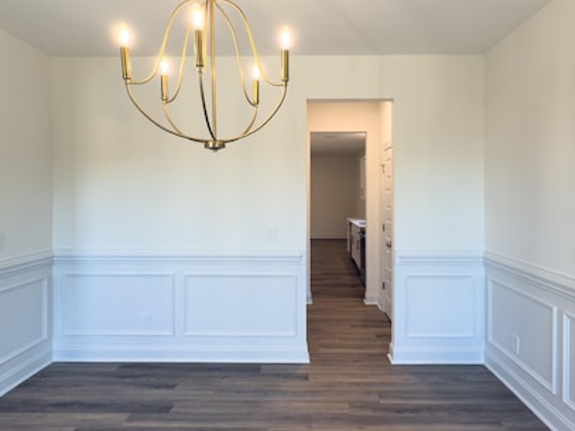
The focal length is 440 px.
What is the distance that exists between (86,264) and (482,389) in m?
3.16

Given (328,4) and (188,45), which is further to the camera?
(188,45)

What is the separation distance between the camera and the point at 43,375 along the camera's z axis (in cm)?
332

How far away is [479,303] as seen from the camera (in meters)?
3.59

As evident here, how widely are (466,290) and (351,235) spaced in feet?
17.3

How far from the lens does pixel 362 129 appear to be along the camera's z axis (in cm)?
528

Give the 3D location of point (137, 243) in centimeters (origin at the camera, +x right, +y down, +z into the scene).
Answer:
(-124, 23, 357)

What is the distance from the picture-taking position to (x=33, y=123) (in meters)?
3.27

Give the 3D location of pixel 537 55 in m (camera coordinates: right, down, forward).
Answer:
(1.56, -1.00, 2.73)

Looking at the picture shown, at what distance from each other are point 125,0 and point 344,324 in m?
3.62

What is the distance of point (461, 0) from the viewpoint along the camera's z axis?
252 cm

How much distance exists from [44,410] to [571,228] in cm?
333

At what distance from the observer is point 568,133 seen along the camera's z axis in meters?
2.44

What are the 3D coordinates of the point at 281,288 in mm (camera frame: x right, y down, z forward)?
(-51, 599, 3610)

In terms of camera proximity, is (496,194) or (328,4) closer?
(328,4)

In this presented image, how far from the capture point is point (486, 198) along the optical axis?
350 cm

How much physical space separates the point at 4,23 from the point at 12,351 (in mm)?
2265

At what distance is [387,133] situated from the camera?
4.81 m

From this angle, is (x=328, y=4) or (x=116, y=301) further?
(x=116, y=301)

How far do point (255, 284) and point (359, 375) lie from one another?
1059 millimetres

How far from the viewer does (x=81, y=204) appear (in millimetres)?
3549
